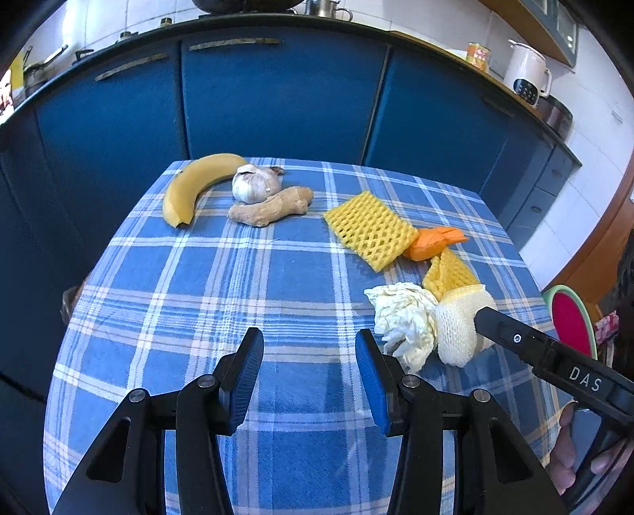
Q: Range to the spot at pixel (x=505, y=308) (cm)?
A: 20.6cm
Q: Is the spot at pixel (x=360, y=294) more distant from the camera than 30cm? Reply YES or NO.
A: NO
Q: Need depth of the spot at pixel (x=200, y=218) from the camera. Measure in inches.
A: 9.4in
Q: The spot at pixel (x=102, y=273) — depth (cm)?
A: 17.8cm
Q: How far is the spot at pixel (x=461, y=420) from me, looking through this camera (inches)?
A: 2.4in
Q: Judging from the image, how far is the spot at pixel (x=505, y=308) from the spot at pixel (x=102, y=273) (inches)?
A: 16.8in
